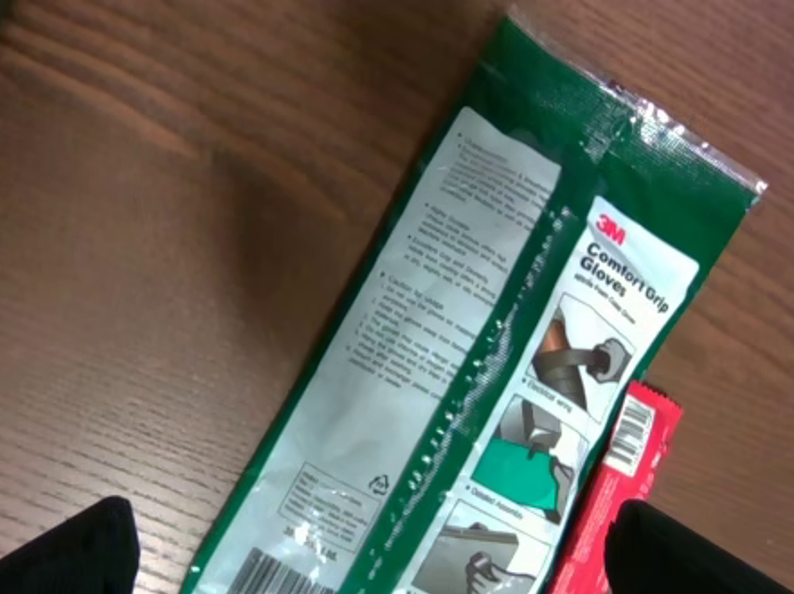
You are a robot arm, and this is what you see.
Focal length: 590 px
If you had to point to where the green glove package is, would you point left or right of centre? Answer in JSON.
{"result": "right"}

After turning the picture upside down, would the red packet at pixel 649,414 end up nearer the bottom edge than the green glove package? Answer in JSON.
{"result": "no"}

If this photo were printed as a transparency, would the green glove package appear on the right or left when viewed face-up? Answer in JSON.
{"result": "right"}

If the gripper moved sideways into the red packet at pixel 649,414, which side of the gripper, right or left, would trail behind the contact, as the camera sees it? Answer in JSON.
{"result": "left"}

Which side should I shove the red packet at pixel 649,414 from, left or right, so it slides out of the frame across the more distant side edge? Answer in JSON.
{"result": "right"}

